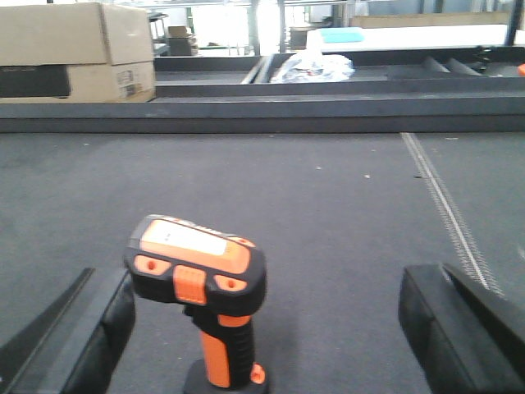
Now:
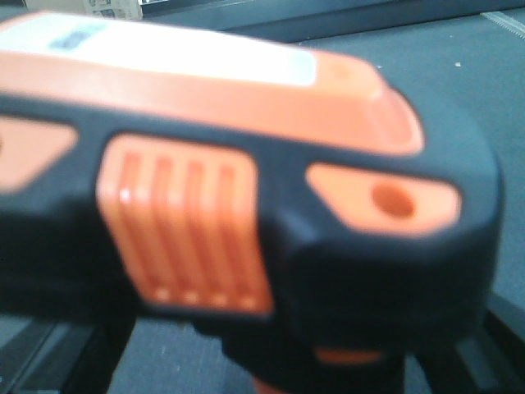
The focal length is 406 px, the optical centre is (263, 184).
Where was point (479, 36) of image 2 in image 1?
[391, 153]
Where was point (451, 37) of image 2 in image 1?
[373, 151]
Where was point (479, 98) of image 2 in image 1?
[368, 205]
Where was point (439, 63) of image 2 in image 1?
[356, 172]
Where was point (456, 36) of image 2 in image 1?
[376, 150]
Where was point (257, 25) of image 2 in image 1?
[241, 119]
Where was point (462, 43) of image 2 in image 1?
[378, 157]
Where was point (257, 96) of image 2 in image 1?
[204, 257]
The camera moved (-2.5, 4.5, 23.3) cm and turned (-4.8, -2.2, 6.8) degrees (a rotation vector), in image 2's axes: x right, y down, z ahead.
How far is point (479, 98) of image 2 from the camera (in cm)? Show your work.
Same point in image 1: (368, 205)
Lens distortion: small
Without the rotation = (368, 205) rotated by (4.8, 2.2, -6.8) degrees = (385, 157)
Shift in x = 385 − 479 = -94 px
Pixels from centre = 385 − 263 = 122 px
Depth = (focal length × move right − pixels from centre × move ahead) ÷ shift = (406 × (-2.5) − 122 × 23.3) ÷ (-94) = (-1015 − 2842.6) ÷ (-94) = -3857.6 ÷ (-94) = 41.0 cm
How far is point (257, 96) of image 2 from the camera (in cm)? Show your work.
Same point in image 1: (204, 257)
Lens distortion: small
Without the rotation = (204, 257) rotated by (4.8, 2.2, -6.8) degrees = (227, 228)
Shift in y = 228 − 96 = 132 px
Pixels from centre = 228 − 184 = 44 px
Depth = (focal length × move down − pixels from centre × move ahead) ÷ shift = (406 × 4.5 − 44 × 23.3) ÷ 132 = (1827 − 1025.2) ÷ 132 = 801.8 ÷ 132 = 6.1 cm
